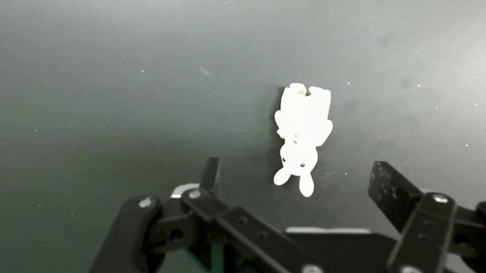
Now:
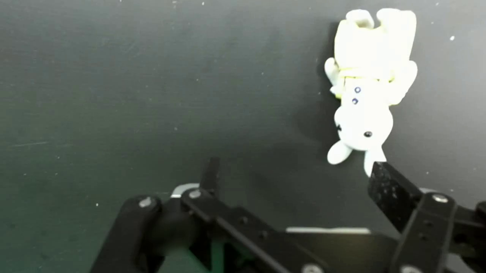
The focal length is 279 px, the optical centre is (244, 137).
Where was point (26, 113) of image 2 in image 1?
hidden
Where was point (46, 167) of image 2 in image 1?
out of view
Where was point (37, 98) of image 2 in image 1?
hidden
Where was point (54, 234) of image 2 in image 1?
out of view
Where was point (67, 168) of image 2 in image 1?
out of view
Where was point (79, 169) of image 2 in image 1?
out of view
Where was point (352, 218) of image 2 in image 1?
out of view
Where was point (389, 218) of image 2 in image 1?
on the gripper
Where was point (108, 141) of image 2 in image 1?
hidden
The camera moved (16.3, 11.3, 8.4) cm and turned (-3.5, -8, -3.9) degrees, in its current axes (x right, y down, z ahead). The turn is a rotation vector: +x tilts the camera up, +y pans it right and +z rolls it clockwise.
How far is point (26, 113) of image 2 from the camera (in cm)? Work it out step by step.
Match in image 1: hidden, so can't triangulate
Depth ≈ 21.3 cm
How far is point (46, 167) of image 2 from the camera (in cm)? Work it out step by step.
Match in image 1: out of view, so can't triangulate
Depth ≈ 22.7 cm
